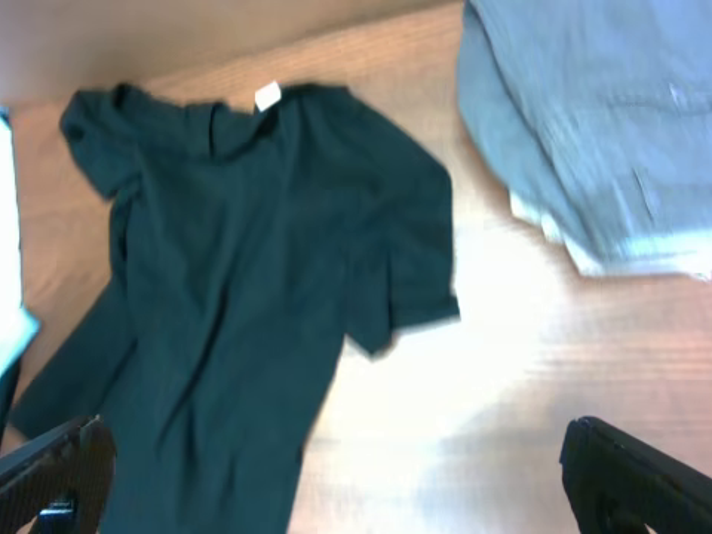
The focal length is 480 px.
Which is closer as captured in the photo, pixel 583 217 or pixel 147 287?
pixel 583 217

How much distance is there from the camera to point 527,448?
421 mm

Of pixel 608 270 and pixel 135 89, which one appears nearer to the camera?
pixel 608 270

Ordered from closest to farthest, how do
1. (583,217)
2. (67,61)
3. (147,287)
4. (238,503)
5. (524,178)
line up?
(583,217) < (524,178) < (238,503) < (147,287) < (67,61)

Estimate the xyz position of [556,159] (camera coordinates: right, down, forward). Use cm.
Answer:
(15.1, -8.1, 36.7)

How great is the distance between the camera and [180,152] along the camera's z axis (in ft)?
1.830

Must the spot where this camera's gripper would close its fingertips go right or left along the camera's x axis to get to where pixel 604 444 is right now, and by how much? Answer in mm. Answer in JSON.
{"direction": "right", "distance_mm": 46}

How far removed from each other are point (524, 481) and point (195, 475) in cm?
31.4

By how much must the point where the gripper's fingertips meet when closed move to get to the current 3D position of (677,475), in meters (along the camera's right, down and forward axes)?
(0.049, -0.005, -0.026)

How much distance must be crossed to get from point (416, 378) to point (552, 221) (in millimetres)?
189

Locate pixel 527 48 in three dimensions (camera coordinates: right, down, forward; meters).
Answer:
(0.137, -0.175, 0.387)

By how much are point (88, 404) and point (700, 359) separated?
60.2 centimetres

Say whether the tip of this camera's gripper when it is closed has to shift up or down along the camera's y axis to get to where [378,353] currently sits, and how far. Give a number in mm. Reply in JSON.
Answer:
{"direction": "down", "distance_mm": 49}

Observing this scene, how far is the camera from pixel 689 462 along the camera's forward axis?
15.47 inches

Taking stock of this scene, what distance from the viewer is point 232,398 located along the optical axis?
48.4 cm

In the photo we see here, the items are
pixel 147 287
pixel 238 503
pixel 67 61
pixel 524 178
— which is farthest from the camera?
pixel 67 61

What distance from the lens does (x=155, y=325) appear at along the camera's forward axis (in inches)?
20.30

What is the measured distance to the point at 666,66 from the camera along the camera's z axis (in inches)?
15.13

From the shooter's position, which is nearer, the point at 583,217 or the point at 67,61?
the point at 583,217

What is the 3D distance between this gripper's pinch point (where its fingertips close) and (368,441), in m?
0.382

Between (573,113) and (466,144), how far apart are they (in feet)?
0.448

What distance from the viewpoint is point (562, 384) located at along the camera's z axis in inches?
16.73

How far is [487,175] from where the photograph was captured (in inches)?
18.84

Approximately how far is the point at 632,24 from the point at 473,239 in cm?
21.3

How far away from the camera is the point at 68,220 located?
59.4cm

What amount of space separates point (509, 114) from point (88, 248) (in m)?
0.500

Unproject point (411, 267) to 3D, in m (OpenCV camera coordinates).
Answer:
(0.054, 0.001, 0.473)
